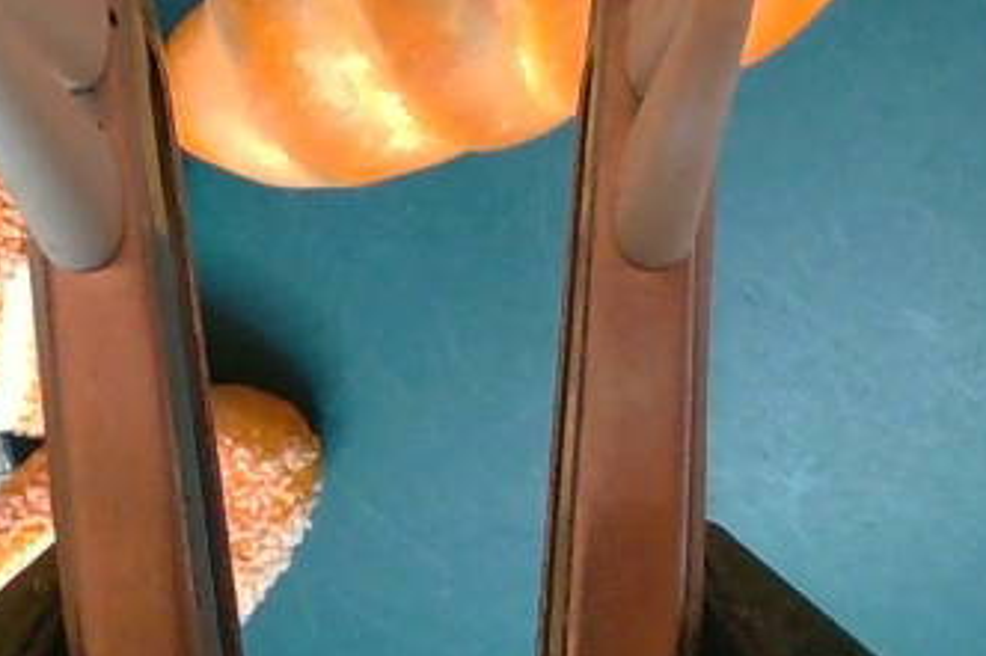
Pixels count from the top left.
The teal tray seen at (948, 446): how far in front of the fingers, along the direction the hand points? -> 3.7 in
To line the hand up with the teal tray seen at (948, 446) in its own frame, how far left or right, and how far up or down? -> right: 4.0 in / down: 2.4 in
